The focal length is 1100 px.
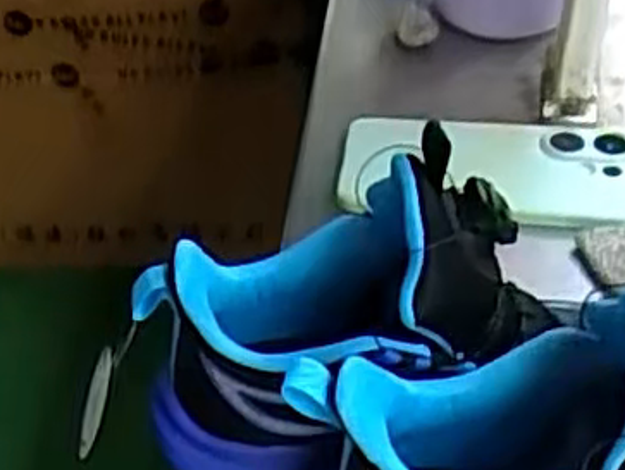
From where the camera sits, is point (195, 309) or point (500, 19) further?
point (500, 19)

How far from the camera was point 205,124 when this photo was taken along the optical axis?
56.81 inches

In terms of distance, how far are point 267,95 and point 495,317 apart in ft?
3.294

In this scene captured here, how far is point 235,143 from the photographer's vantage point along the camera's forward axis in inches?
57.32

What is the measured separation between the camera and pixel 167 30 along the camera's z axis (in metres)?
1.322

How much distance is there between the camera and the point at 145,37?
133.7cm

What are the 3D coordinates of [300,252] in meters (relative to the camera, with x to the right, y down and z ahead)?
(-0.005, 0.007, 0.455)

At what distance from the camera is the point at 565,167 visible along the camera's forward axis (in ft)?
2.043

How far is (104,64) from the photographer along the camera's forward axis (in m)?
1.363

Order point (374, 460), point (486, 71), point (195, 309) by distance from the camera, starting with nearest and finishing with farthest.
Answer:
point (374, 460) < point (195, 309) < point (486, 71)

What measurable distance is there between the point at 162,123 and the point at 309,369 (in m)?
1.092

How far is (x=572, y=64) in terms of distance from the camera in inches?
25.78

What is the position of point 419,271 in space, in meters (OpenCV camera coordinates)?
(0.036, 0.013, 0.388)

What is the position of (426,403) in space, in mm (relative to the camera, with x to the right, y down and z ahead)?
(41, 62, 406)

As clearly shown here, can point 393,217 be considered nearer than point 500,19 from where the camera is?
Yes

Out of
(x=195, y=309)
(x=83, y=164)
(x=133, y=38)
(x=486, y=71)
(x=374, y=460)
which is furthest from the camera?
(x=83, y=164)

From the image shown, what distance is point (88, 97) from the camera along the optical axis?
4.554 feet

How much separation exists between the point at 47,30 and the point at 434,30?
2.458 ft

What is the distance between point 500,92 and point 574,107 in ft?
0.151

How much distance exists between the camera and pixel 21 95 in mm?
1427

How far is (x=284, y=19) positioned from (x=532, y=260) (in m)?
0.764

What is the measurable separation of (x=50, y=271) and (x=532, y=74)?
1.052m
